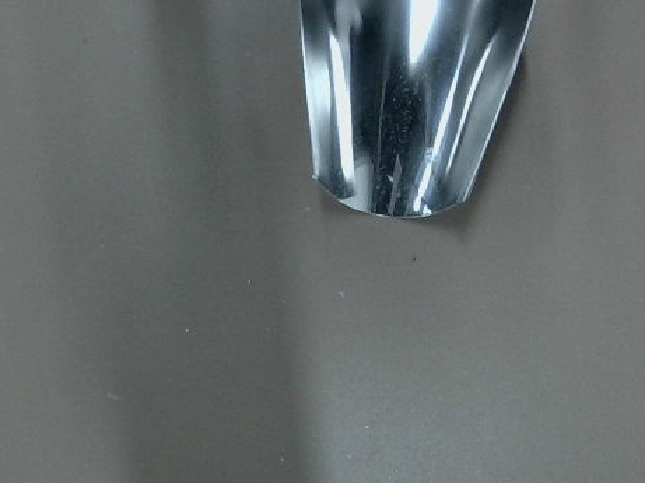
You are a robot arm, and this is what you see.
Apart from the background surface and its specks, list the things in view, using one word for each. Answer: Scoop
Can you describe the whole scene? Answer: A shiny, curved metal piece shaped like a scoop comes in from the top edge, right of centre. Below and around it is a plain grey surface with soft shadows and a few tiny specks. The rest of the surface is empty.
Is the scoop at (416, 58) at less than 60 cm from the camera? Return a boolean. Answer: True
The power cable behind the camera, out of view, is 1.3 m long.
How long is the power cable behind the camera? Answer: The power cable is 1.3 m long.
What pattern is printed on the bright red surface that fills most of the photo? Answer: None; the surface is plain grey.
